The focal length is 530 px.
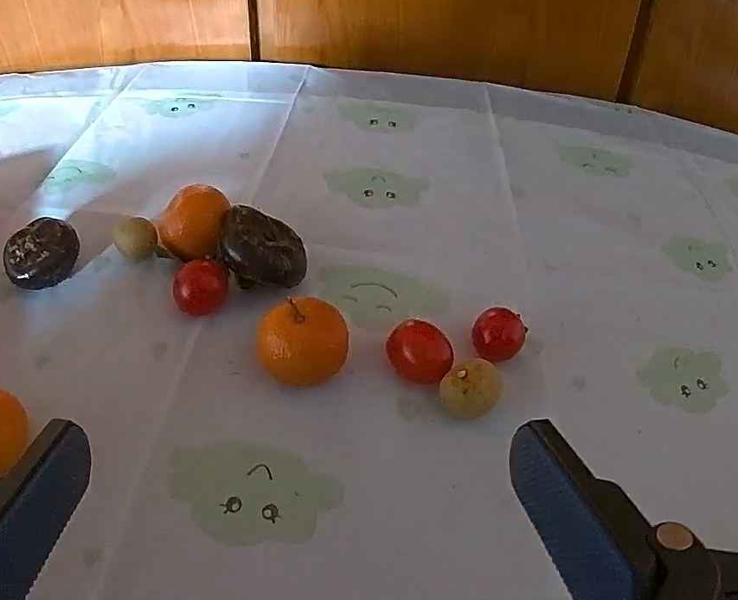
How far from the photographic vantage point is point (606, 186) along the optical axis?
371 millimetres

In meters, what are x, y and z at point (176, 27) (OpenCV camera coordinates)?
(-0.188, -0.276, 0.457)

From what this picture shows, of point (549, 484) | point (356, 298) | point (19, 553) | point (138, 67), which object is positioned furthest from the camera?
point (138, 67)

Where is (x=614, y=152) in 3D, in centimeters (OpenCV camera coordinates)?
(21.4, -12.1, 40.8)

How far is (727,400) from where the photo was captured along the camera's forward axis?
244 millimetres

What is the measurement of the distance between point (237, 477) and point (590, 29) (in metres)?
0.492

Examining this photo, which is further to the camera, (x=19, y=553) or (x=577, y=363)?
(x=577, y=363)

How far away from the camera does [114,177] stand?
0.323 metres

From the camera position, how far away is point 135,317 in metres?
0.245

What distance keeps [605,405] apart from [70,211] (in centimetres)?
33.1

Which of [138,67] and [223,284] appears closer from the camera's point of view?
[223,284]

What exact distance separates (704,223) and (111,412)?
42.0cm

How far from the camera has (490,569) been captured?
0.593 feet

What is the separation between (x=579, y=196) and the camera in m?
0.357

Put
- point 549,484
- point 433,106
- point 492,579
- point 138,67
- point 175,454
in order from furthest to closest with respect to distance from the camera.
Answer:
1. point 138,67
2. point 433,106
3. point 175,454
4. point 492,579
5. point 549,484

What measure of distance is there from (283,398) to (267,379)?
0.042 feet

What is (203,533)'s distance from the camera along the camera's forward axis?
7.03 inches

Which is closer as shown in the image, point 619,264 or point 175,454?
point 175,454

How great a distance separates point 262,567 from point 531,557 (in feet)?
0.338

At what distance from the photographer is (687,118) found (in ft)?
1.609

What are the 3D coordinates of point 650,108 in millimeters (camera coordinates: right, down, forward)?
(312, -199, 490)

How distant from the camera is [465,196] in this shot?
0.343m

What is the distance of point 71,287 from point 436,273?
7.89 inches
